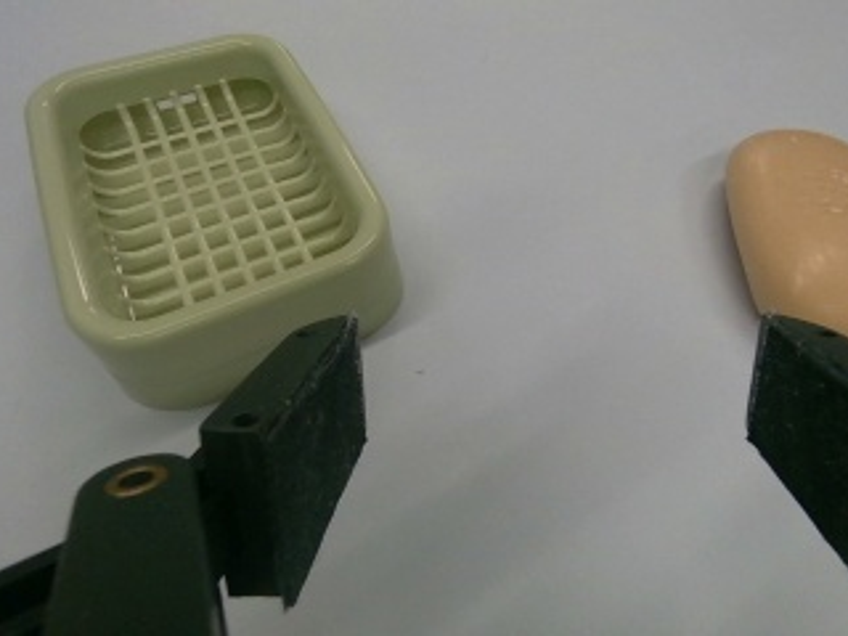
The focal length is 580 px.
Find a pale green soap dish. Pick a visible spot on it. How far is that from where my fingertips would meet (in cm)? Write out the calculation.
Where the fingertips would meet: at (544, 356), depth ≈ 11.4 cm
Pale green soap dish: at (213, 205), depth ≈ 18.0 cm
Forward = object depth - fingertip depth = 18.0 - 11.4 = 6.6 cm
Right of the fingertips ≈ -9.8 cm
Down from the fingertips ≈ -4.3 cm
Straight-line distance = √(forward² + right² + down²) = √(6.6² + (-9.8)² + (-4.3)²) = 12.6 cm
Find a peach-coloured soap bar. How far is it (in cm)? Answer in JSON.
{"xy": [817, 218], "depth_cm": 17.9}
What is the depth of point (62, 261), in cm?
14.8
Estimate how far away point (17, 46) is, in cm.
24.8
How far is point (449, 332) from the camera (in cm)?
17.9
